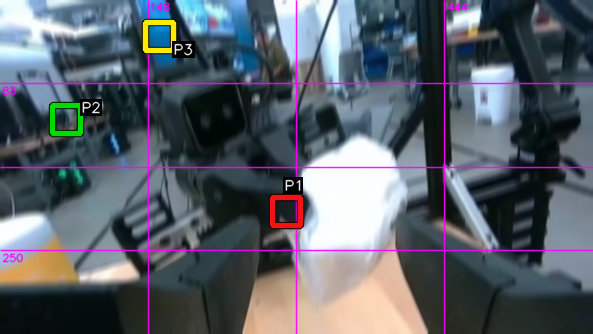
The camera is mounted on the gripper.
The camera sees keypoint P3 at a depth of 0.88 m.
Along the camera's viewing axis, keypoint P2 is 4.84 m out.
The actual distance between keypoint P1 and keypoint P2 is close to 6.08 m.
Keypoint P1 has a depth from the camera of 0.16 m.
